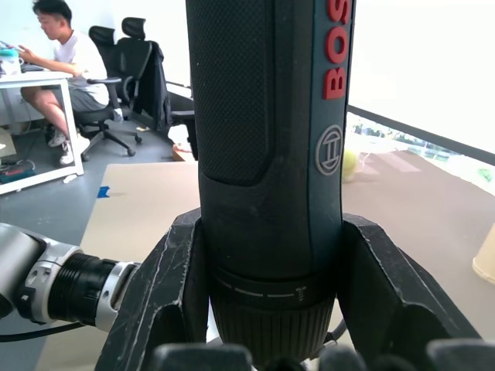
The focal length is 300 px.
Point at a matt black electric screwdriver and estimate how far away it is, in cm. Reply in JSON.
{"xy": [271, 59], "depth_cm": 5.7}
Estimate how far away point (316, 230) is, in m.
0.070
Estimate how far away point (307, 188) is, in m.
0.066
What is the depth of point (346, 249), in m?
0.079
